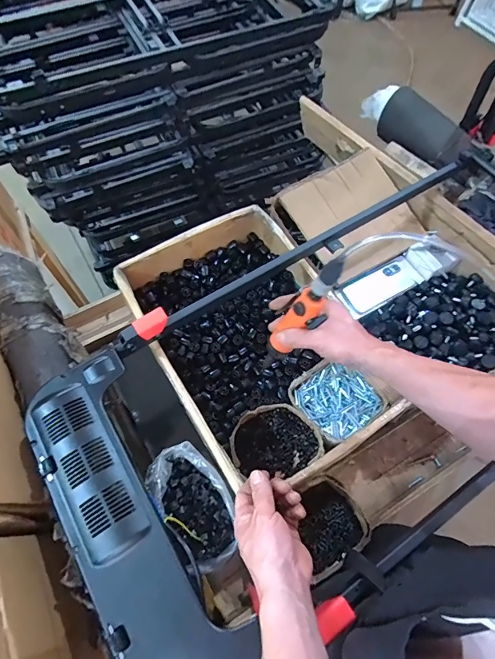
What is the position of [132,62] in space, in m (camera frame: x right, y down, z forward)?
(-0.355, -0.827, 1.184)

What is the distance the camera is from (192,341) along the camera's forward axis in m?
0.81

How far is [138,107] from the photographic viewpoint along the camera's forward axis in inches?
44.73

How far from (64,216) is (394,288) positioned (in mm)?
1067

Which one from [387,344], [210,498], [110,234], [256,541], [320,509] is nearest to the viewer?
[256,541]

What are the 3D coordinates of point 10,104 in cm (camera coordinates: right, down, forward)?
(-62.7, -59.6, 101.3)

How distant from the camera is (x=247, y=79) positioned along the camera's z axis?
124.7cm

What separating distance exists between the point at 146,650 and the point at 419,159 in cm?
113.4

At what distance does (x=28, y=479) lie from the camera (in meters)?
0.58

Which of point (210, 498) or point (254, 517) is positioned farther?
point (210, 498)

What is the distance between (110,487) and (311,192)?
2.477ft

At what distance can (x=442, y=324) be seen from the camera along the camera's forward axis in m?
0.77

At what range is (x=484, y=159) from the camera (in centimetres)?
87.1

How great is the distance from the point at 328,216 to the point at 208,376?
1.532 ft

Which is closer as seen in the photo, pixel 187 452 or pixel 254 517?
pixel 254 517

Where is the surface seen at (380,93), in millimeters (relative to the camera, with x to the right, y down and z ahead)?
(374, -664, 1075)

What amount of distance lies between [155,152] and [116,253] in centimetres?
44.0

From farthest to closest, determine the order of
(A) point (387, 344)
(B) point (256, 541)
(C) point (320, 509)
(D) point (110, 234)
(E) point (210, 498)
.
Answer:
(D) point (110, 234), (C) point (320, 509), (E) point (210, 498), (A) point (387, 344), (B) point (256, 541)

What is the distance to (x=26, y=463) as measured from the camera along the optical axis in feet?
1.95

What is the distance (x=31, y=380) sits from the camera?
2.115 feet

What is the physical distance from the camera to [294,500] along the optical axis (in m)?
0.50

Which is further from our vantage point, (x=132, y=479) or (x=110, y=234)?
(x=110, y=234)

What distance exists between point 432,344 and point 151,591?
0.64 m
